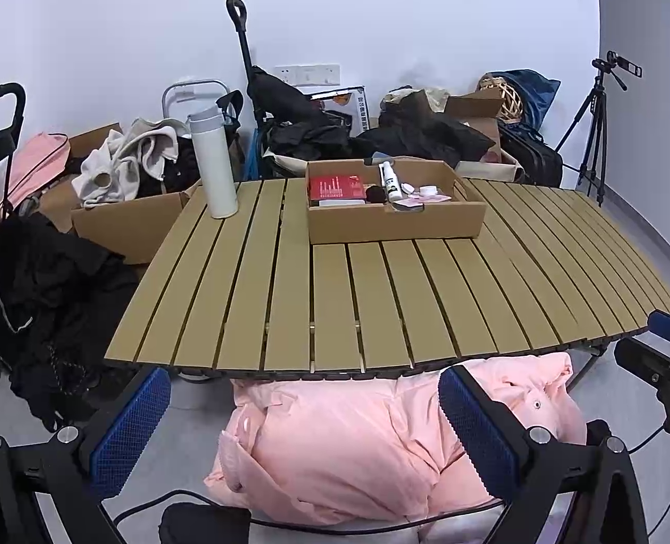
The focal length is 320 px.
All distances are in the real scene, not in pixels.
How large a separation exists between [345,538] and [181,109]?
1.376 meters

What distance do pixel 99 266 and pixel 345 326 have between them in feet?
2.065

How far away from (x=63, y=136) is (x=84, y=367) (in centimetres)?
100.7

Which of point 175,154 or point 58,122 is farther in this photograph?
point 58,122

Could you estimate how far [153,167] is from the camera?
0.696 meters

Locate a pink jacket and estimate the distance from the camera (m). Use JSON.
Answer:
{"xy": [357, 453], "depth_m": 0.255}

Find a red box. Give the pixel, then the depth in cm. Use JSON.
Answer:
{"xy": [336, 187], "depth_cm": 60.6}

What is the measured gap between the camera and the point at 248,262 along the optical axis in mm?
495

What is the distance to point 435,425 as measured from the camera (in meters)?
0.269

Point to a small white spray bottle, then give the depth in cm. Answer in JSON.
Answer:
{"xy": [387, 181], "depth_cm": 62.7}

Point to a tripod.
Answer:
[595, 117]

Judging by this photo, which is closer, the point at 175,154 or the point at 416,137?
the point at 175,154

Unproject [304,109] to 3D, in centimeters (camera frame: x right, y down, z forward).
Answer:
(-8.7, -51.9, 92.2)

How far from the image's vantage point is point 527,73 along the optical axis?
912mm

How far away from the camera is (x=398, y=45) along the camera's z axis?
0.971m

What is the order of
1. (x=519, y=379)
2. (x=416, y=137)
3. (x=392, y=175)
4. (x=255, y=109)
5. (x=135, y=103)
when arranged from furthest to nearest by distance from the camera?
1. (x=135, y=103)
2. (x=255, y=109)
3. (x=416, y=137)
4. (x=392, y=175)
5. (x=519, y=379)

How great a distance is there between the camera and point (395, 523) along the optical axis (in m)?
0.223

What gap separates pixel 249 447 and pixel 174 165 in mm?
710

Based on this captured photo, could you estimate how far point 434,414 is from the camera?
28.0cm

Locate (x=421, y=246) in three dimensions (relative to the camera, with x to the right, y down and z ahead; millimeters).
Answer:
(147, -42, 524)

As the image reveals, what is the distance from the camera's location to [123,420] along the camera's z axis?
64 mm
